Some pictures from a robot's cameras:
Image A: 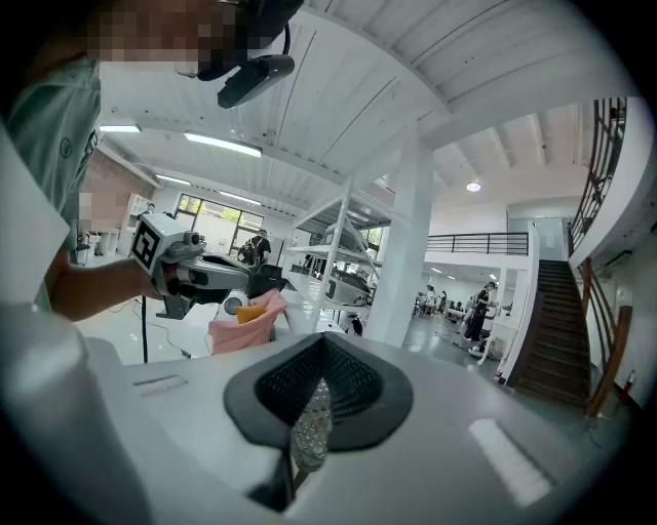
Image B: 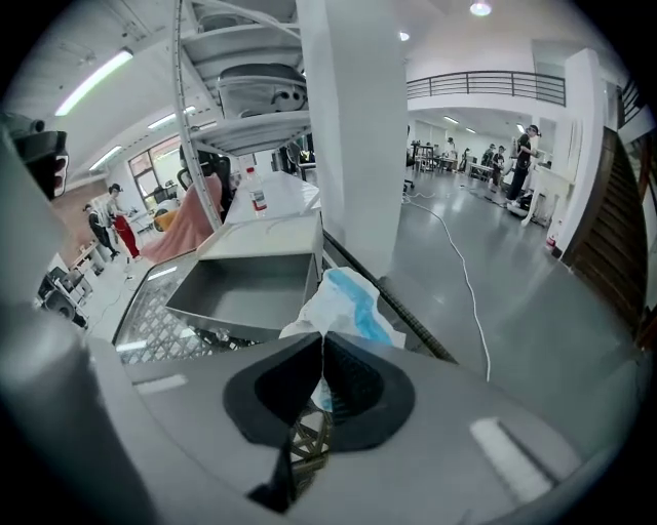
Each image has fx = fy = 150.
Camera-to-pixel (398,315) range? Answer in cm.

21.6 cm

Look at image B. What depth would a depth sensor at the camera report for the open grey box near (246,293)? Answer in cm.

25.9 cm

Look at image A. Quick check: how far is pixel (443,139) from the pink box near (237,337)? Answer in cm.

272.0 cm

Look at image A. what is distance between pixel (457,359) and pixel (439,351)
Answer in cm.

35.3 cm

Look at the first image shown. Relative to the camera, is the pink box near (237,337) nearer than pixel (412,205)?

nope

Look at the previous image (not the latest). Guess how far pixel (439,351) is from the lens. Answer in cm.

221.6 cm

